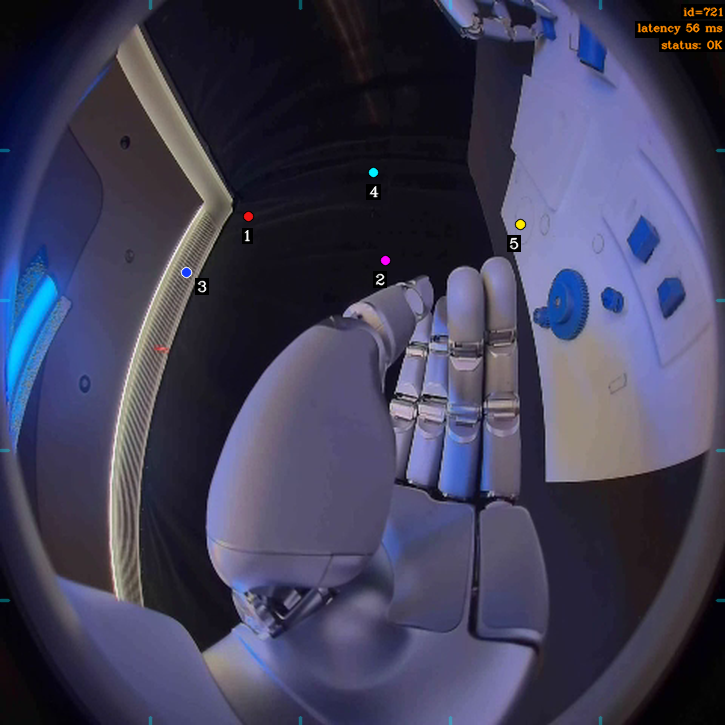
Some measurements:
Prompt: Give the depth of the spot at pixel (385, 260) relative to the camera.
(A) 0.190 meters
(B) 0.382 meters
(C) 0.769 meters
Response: C

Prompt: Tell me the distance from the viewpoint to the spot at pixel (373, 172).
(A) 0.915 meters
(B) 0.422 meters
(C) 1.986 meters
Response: A

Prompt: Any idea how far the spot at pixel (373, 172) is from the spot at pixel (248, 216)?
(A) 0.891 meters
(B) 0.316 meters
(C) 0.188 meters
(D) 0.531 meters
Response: A

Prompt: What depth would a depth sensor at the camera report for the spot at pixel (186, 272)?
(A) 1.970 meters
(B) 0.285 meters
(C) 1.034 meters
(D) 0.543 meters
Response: C

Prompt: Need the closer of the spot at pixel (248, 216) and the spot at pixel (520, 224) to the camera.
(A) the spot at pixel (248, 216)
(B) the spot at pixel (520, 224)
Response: B

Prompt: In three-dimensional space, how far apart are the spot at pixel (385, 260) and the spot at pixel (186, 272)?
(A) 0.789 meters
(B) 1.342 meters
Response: B

